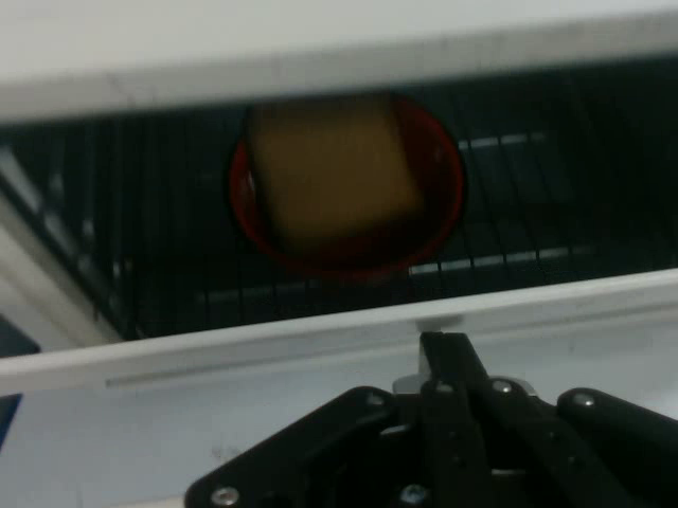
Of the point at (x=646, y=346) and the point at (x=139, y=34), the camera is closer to the point at (x=139, y=34).
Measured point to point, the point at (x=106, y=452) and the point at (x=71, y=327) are 13.1 centimeters apart.
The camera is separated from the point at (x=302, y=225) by 42.7 centimeters.
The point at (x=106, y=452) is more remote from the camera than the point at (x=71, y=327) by 9.1 centimeters.
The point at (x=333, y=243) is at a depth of 42.7 centimeters.
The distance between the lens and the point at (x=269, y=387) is 44.1 centimeters.
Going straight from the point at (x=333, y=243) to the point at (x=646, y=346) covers 23.0 centimeters.
